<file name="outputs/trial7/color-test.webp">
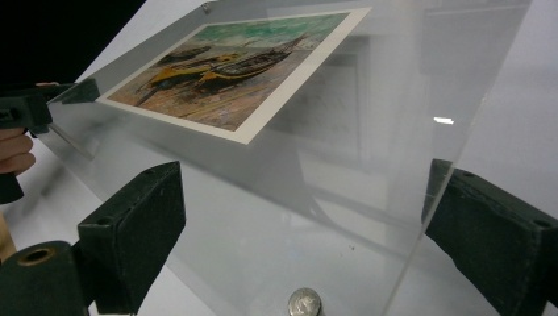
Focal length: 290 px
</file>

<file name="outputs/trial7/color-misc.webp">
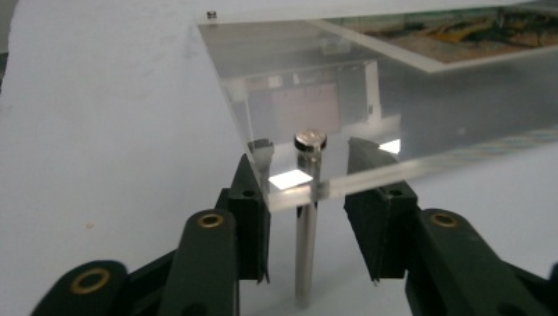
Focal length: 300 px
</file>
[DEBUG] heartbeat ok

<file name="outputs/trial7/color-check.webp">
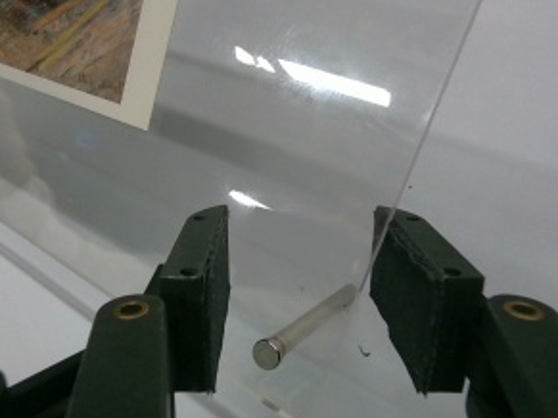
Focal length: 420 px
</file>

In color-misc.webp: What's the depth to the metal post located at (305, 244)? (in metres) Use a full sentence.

The image puts the metal post located at (305, 244) at a depth of 0.091m.

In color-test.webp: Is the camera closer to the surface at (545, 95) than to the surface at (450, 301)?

nope

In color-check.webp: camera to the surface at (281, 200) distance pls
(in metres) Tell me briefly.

The camera is separated from the surface at (281, 200) by 0.196m.

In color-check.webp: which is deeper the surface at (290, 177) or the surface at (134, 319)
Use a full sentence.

Comparing how far the surface at (290, 177) and the surface at (134, 319) are from the camera, the farther is the surface at (290, 177).

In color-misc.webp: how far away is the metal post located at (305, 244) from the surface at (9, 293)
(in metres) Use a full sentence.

The 3D distance between the surface at (9, 293) and the metal post located at (305, 244) comes to 0.117m.

